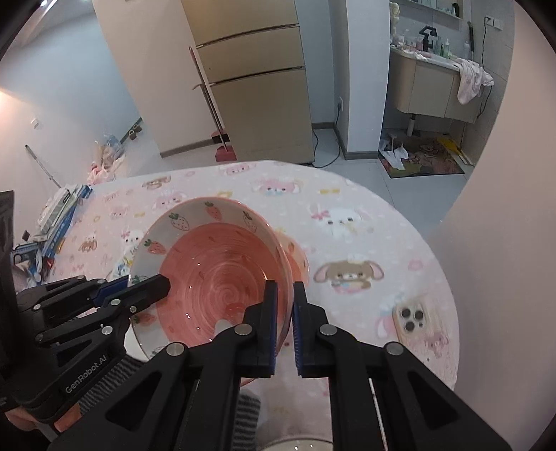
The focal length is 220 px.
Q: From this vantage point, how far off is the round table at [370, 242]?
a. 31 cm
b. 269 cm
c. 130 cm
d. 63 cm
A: a
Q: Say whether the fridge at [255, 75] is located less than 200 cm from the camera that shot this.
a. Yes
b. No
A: a
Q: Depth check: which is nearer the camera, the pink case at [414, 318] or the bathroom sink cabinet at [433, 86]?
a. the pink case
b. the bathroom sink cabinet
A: a
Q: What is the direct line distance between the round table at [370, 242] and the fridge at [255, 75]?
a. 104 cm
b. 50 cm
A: a
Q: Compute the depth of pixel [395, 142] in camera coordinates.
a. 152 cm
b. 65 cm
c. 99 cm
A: a
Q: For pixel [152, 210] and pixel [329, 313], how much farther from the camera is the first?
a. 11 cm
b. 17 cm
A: b
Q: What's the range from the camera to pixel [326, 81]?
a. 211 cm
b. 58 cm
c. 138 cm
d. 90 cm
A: c
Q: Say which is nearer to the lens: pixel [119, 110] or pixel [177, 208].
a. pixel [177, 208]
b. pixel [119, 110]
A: a
